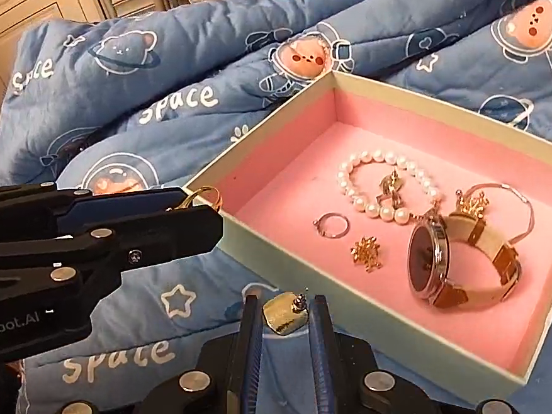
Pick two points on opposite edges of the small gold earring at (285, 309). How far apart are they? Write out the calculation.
Real span ≈ 1.5 cm
Opposite edges: (283, 292), (288, 334)
Span in pixels = √((288 − 283)² + (334 − 292)²) = 42 px
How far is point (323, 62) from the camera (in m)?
0.318
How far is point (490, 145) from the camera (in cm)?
22.7
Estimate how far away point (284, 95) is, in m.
0.332
